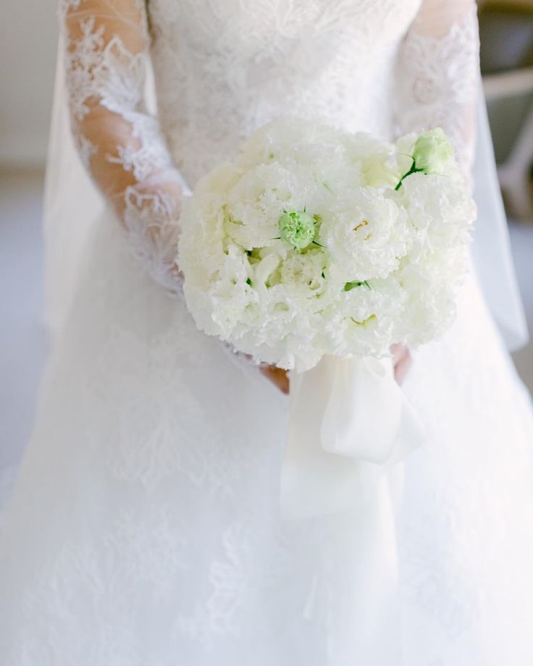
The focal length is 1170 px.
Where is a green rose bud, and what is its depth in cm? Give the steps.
Location: (432, 151)
Edge pixels: (426, 173), (439, 127)
Span in pixels = sqrt((439 - 426)^2 + (173 - 127)^2) = 48 px
Real span ≈ 4.0 cm
Distance from the camera = focal length * real span / span in pixels = 1170 * 4.0 / 48 = 97.5 cm
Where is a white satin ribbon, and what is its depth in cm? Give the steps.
Location: (343, 434)
Edge pixels: (301, 517), (382, 359)
Span in pixels = sqrt((382 - 301)^2 + (517 - 359)^2) = 178 px
Real span ≈ 16.3 cm
Distance from the camera = focal length * real span / span in pixels = 1170 * 16.3 / 178 = 107.1 cm
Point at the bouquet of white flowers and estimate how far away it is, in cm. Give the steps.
Location: (332, 286)
Edge pixels: (320, 124), (337, 509)
Span in pixels = sqrt((337 - 320)^2 + (509 - 124)^2) = 385 px
Real span ≈ 31.9 cm
Distance from the camera = focal length * real span / span in pixels = 1170 * 31.9 / 385 = 96.9 cm
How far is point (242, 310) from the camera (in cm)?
95.0
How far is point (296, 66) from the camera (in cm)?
119.6
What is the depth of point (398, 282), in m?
0.958
